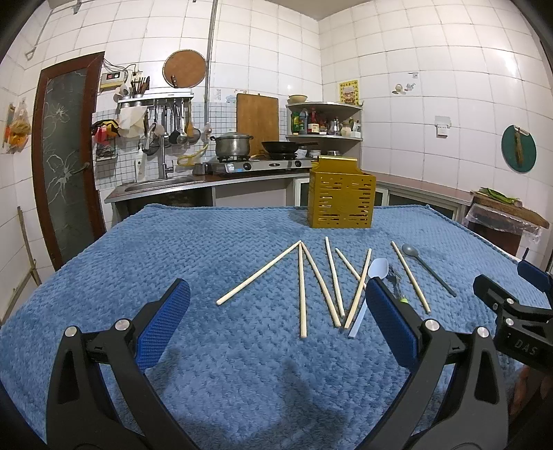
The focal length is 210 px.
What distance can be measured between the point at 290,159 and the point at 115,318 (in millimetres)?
1542

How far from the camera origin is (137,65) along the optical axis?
1.042m

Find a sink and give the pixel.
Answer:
[162,183]

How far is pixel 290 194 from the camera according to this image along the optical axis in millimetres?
1530

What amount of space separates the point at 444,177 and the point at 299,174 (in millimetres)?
1192

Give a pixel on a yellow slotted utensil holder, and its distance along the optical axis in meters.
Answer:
(341,197), 0.466 meters

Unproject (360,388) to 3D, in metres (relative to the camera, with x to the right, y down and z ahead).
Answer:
(0.072, 0.142, 0.129)

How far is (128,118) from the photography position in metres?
1.046

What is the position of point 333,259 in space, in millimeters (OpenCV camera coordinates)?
(97, 65, 349)

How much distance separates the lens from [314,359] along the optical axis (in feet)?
0.549

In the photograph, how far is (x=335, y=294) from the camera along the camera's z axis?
260 mm

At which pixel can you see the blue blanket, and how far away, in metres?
(173,263), 0.322 metres

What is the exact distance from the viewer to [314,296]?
258 mm

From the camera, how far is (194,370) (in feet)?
0.482

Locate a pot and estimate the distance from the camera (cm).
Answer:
[233, 145], 133.9 cm

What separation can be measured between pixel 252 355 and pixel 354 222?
396 mm

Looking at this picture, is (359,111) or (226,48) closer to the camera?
(226,48)

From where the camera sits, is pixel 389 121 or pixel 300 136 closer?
pixel 389 121

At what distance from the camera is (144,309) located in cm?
7.3

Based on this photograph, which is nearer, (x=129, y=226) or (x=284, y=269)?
(x=284, y=269)

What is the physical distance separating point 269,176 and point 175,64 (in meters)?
1.217
